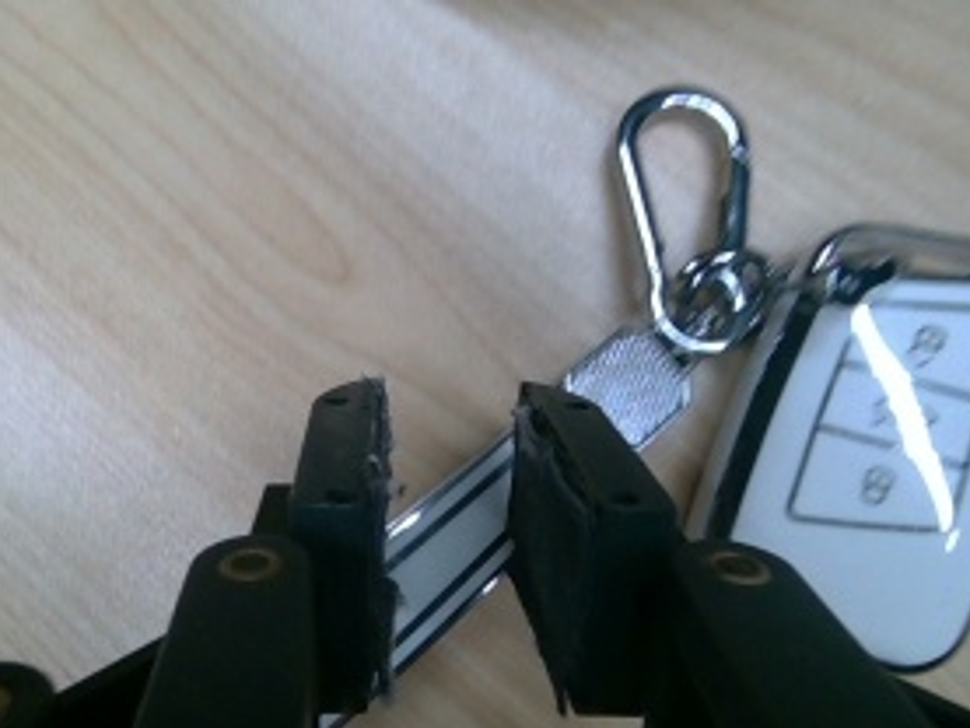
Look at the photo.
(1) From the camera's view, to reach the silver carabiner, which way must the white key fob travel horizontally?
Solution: left
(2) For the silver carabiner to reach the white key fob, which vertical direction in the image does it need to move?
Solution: down
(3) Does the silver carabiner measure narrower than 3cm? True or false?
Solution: true
